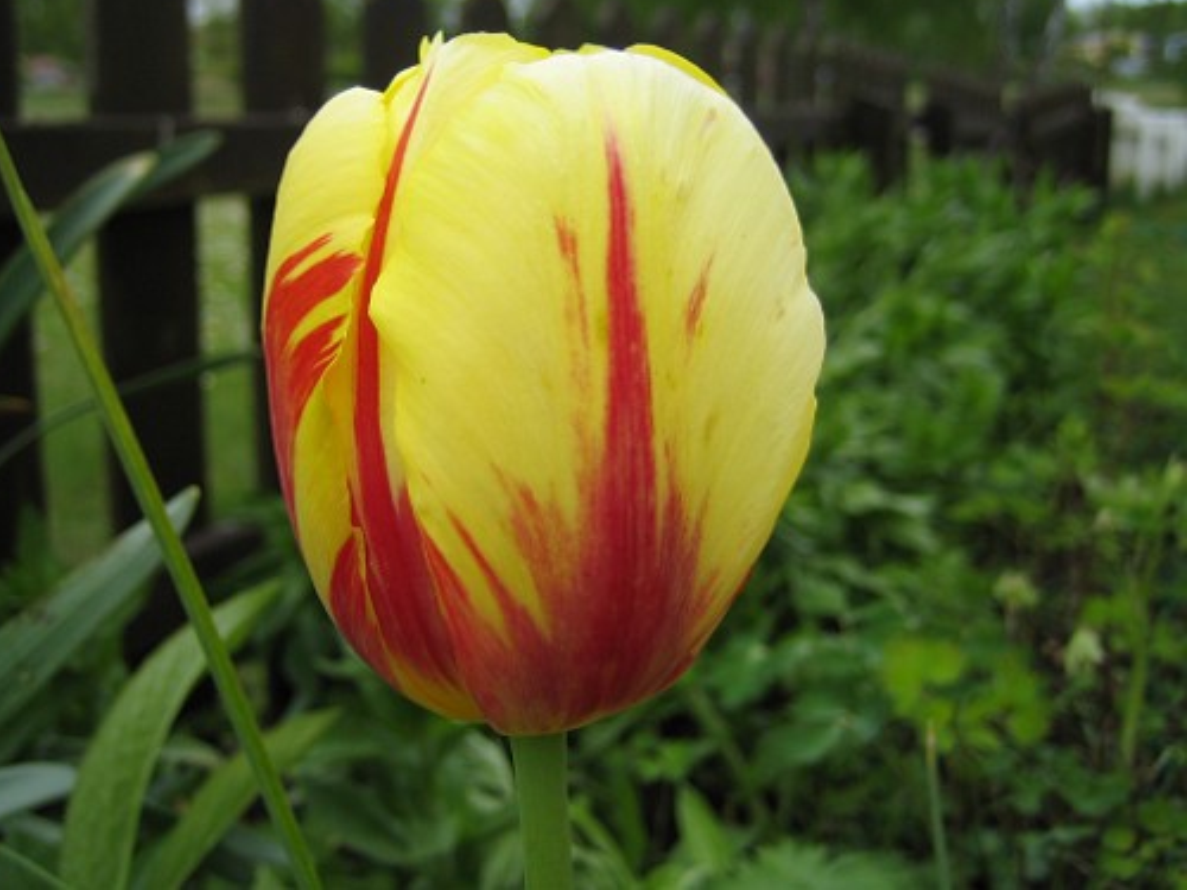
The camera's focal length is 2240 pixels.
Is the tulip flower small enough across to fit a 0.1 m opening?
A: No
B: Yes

B: Yes

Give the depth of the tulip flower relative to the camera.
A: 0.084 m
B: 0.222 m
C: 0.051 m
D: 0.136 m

B: 0.222 m

